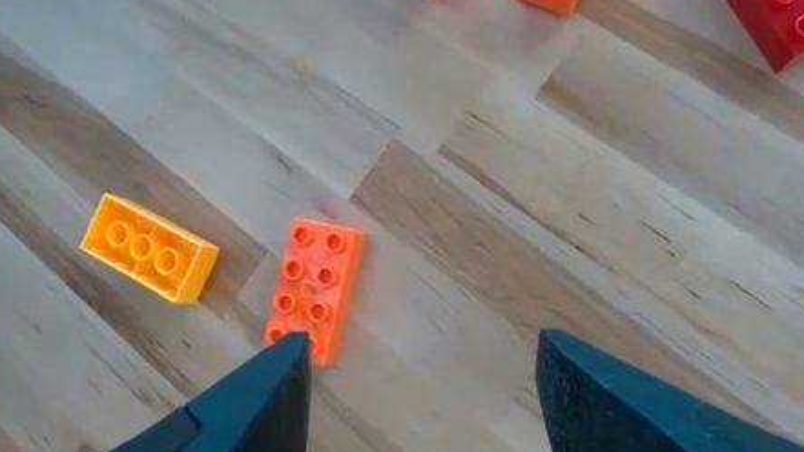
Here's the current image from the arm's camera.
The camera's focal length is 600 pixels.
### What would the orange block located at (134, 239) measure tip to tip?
6.6cm.

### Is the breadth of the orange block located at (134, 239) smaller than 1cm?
No.

